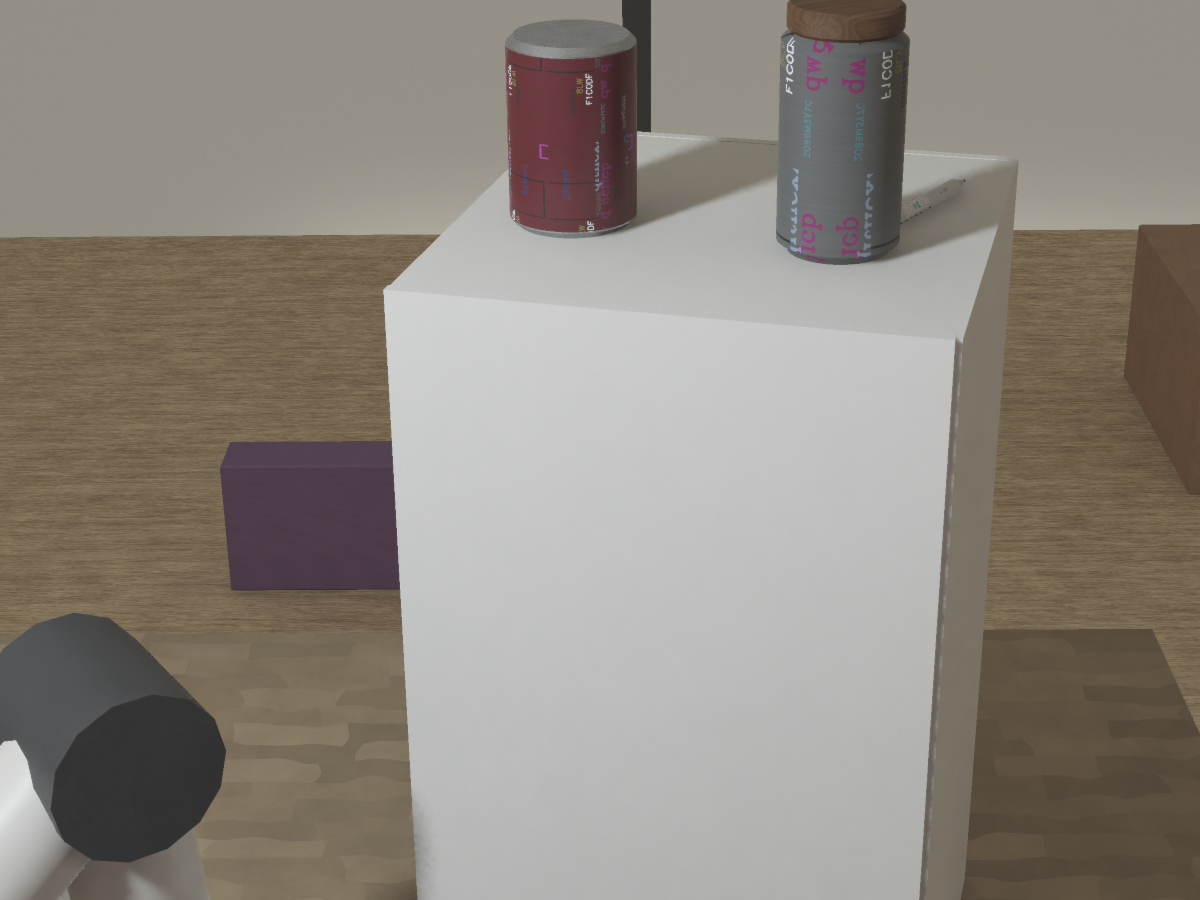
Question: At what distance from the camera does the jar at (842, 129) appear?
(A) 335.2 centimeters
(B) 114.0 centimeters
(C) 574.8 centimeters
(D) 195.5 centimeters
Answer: (B) 114.0 centimeters

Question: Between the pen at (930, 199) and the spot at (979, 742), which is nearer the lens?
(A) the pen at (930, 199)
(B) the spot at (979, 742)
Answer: (A) the pen at (930, 199)

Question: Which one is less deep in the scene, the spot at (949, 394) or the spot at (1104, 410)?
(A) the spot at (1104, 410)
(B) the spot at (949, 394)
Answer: (B) the spot at (949, 394)

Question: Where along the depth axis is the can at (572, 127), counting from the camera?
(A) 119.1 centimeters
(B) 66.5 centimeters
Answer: (A) 119.1 centimeters

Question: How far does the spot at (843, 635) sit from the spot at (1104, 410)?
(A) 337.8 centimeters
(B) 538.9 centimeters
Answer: (A) 337.8 centimeters

